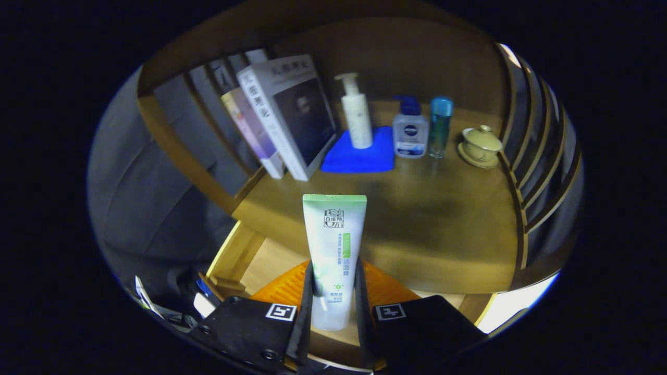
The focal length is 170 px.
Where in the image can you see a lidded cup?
(480,147)

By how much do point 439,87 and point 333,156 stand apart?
26.8 centimetres

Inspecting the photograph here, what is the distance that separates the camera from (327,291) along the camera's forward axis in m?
0.117

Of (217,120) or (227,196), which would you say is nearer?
(217,120)

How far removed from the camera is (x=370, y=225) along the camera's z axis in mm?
231

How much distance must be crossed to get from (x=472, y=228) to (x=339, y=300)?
20.4cm

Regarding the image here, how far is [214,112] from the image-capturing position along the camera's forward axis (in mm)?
229

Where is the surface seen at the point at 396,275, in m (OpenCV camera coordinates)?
(0.071, 0.112, 0.177)

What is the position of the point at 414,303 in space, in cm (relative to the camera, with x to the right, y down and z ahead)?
(3.8, 6.2, 6.1)

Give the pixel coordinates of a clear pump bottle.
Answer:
(410, 130)

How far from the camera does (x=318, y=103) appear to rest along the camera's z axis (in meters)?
0.297

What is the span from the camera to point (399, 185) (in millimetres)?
261

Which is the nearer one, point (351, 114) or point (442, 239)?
point (442, 239)

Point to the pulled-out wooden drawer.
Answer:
(245, 255)

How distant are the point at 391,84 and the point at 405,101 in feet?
0.389

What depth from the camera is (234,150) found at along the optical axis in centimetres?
30.7

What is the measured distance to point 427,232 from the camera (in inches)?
7.90

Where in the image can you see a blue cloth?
(365, 153)

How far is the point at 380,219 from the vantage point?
0.766 feet

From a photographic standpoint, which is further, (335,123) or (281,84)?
(335,123)

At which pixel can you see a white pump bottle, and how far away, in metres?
(357,112), 0.260 metres

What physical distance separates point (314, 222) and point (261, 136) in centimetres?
26.5

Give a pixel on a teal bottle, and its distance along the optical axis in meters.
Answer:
(441, 126), 0.212 meters
